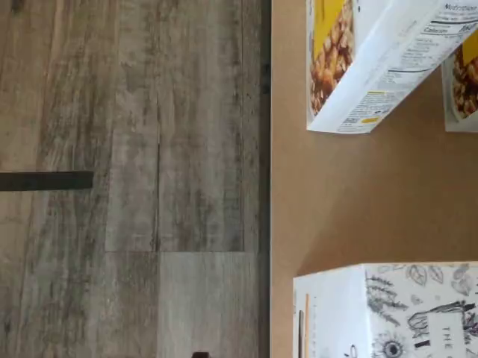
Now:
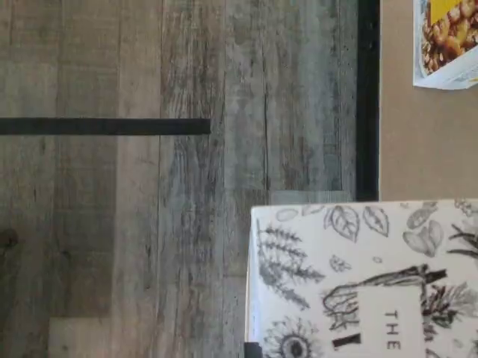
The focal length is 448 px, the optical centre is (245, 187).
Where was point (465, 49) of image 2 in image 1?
[336, 80]
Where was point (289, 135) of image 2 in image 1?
[184, 189]
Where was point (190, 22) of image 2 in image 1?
[78, 69]
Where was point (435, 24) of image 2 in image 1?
[316, 59]
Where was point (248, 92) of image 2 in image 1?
[139, 142]
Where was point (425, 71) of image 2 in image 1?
[313, 113]
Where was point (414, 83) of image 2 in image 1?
[307, 128]
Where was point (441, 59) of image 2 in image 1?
[322, 96]
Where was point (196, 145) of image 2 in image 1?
[75, 201]
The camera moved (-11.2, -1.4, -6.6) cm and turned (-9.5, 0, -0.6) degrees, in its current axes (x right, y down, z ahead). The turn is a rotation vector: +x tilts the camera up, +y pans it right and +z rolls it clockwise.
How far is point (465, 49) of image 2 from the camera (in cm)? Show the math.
Same point in image 1: (336, 80)
Lens distortion: small
Without the rotation = (336, 80) rotated by (9.5, 0, 0.6) degrees = (343, -2)
Shift in x = 343 - 465 = -122 px
Pixels from centre = 343 - 245 = 98 px
Depth = (focal length * move right - pixels from centre * move ahead) / shift = (448 * (-11.2) - 98 * (-6.6)) / (-122) = (-5017.6 - (-646.8)) / (-122) = -4370.8 / (-122) = 35.8 cm
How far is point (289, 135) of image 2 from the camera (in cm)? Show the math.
Same point in image 1: (184, 189)
Lens distortion: small
Without the rotation = (184, 189) rotated by (9.5, 0, 0.6) degrees = (184, 113)
Shift in x = 184 - 289 = -105 px
Pixels from centre = 184 - 245 = -61 px
Depth = (focal length * move right - pixels from centre * move ahead) / shift = (448 * (-11.2) - (-61) * (-6.6)) / (-105) = (-5017.6 - 402.6) / (-105) = -5420.2 / (-105) = 51.6 cm
